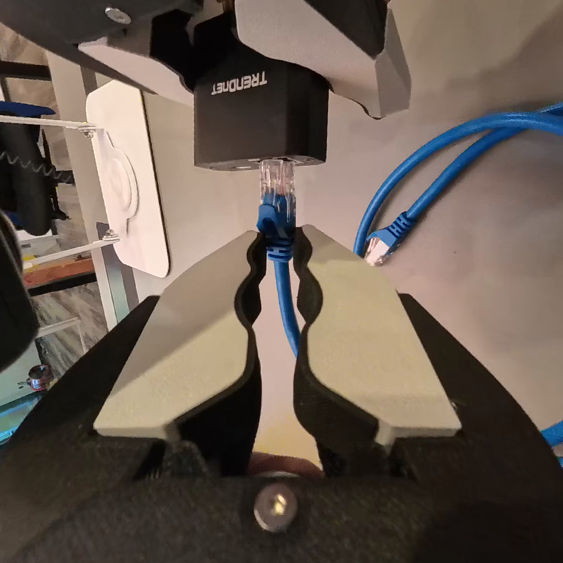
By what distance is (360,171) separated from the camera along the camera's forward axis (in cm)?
20.3

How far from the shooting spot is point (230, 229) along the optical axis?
0.311 metres

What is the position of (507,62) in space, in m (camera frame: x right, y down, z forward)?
(0.093, -0.090, 0.141)

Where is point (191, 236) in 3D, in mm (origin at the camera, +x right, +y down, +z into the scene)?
(-92, -48, 363)

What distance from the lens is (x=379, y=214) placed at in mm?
203

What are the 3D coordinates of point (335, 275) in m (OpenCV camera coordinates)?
(0.016, -0.002, 0.100)

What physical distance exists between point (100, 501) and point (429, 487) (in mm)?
48

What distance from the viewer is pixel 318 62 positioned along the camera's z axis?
0.333 ft

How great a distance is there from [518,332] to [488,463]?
13.5cm

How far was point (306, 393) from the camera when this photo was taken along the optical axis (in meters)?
0.072

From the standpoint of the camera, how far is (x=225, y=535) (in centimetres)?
4.8

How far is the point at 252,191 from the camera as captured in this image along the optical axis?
0.276 meters

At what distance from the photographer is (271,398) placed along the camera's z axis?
340mm

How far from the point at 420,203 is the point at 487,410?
0.424ft

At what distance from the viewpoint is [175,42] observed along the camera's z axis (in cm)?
11.5
